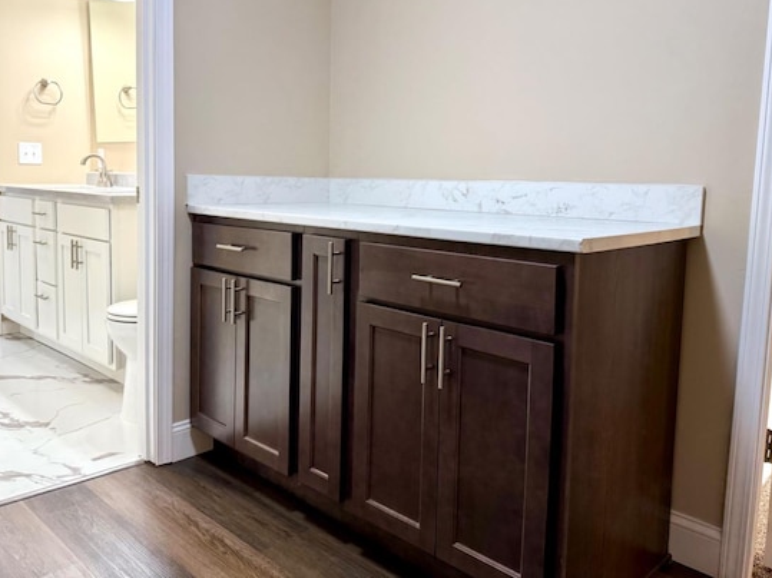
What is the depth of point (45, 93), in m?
3.877
